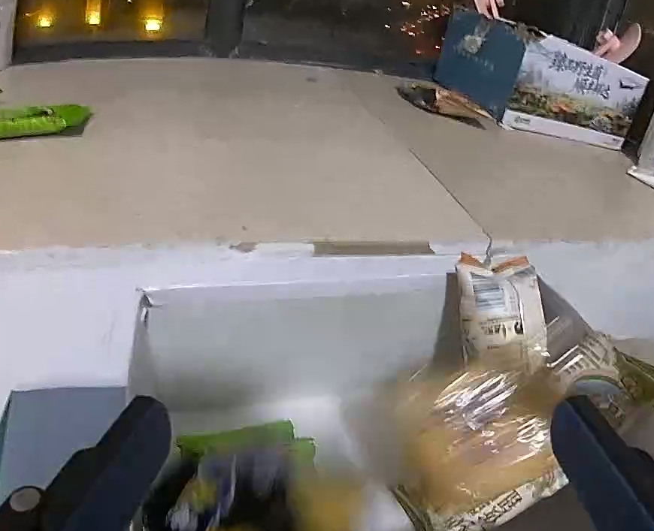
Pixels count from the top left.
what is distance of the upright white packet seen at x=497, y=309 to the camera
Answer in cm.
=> 29 centimeters from the camera.
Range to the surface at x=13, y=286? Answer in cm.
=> I'd say 25 centimeters.
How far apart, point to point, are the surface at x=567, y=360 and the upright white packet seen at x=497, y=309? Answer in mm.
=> Around 57 millimeters.
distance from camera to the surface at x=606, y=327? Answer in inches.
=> Close to 18 inches.
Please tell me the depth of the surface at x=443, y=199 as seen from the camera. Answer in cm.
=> Estimated at 39 centimeters.
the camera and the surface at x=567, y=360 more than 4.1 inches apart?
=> Yes.
